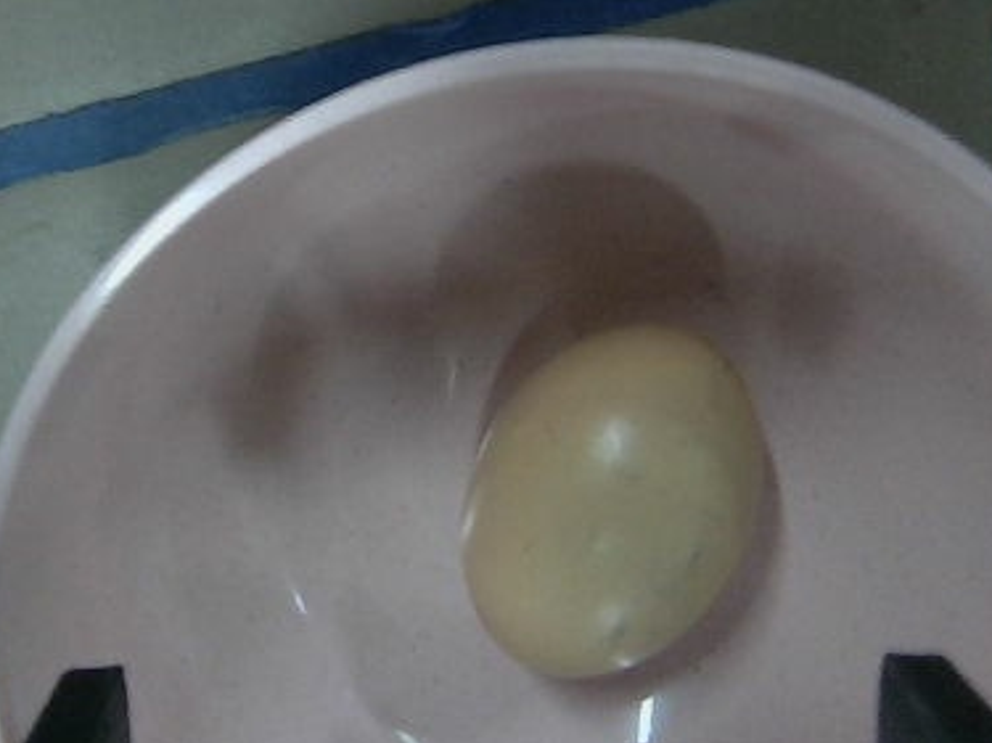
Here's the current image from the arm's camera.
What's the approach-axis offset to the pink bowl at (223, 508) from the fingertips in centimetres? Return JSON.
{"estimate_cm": 3.7}
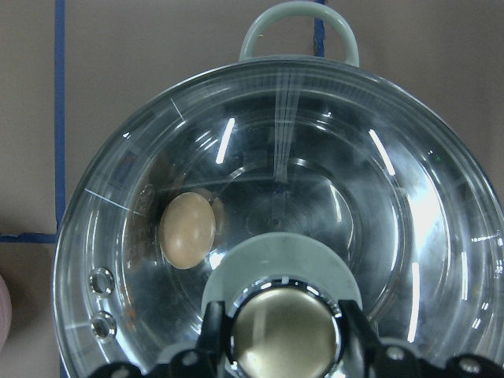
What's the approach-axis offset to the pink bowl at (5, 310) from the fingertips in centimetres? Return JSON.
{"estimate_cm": 15.3}
